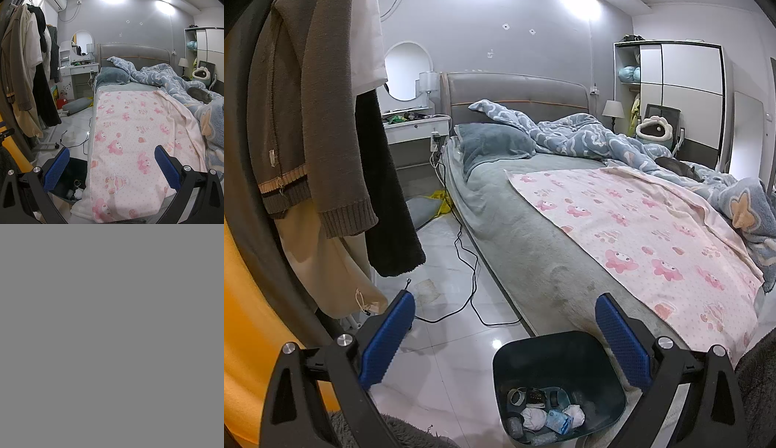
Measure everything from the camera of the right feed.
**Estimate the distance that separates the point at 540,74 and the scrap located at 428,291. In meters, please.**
2.153

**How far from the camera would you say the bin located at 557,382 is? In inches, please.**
19.1

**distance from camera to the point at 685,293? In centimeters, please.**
26.2

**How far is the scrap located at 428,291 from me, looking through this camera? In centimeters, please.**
90.5

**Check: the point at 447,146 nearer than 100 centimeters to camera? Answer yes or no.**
no

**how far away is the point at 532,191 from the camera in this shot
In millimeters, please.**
691

